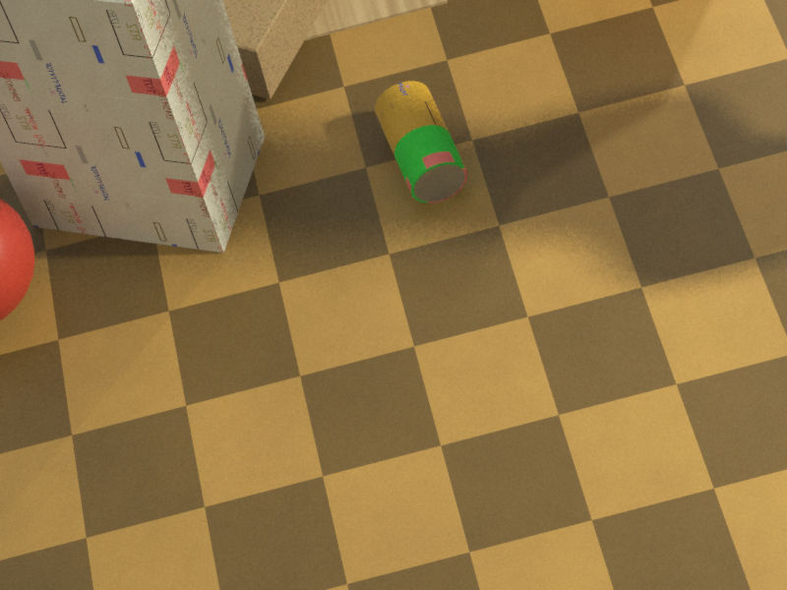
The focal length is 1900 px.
Distance of the battery at x=420, y=142 from the lens? [millimeters] -> 816 mm.
camera to point x=732, y=88 distance pls
[millimeters] -> 843 mm.
please estimate depth for point x=509, y=258
[millimeters] -> 809 mm.
How far do you reckon point x=509, y=258 is from the battery at x=420, y=142? [millimeters] -> 63 mm.
Could you estimate how far point x=141, y=195 is from the camera? [millimeters] -> 806 mm.
Work out which of point x=149, y=6 and point x=249, y=55 is closer to the camera. -> Point x=149, y=6.
Can you tell how far point x=30, y=176 is from the camera? [millimeters] -> 815 mm.
